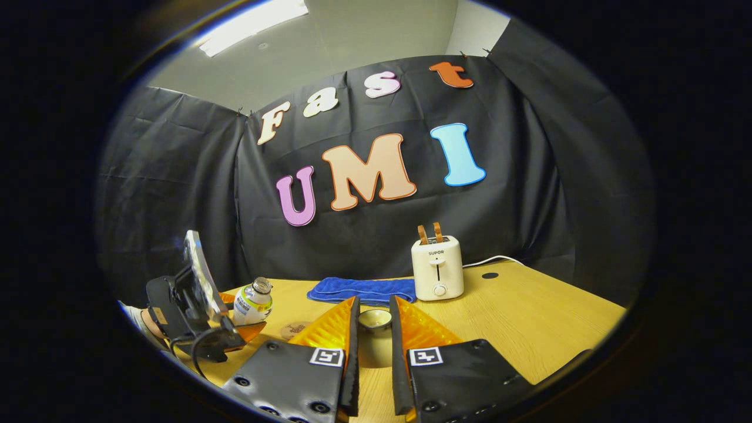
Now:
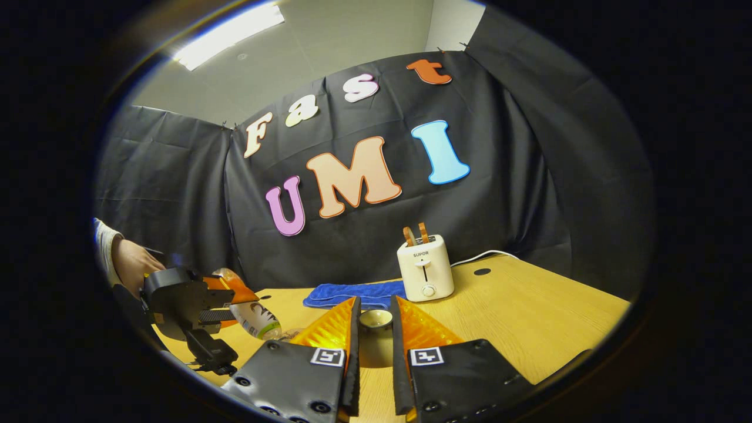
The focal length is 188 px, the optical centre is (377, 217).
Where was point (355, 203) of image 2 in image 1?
[368, 198]
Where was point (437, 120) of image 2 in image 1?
[456, 123]
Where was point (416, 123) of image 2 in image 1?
[436, 123]
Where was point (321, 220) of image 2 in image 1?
[332, 212]
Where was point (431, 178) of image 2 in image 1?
[447, 180]
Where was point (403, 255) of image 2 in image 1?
[417, 252]
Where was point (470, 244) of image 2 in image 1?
[479, 247]
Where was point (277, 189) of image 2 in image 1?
[289, 178]
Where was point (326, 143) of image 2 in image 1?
[343, 135]
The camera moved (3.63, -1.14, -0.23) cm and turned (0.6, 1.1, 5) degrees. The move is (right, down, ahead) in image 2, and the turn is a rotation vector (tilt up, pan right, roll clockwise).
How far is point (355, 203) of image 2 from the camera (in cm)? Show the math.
Match in image 1: (368, 198)
Lens distortion: small
Without the rotation = (368, 198) rotated by (-0.6, -1.1, -5) degrees = (363, 201)
Shift in x = 363 - 355 = 8 px, too small to triangulate
Depth ≈ 80.3 cm
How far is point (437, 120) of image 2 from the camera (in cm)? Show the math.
Match in image 1: (456, 123)
Lens distortion: too large to triangulate
Depth ≈ 72.3 cm
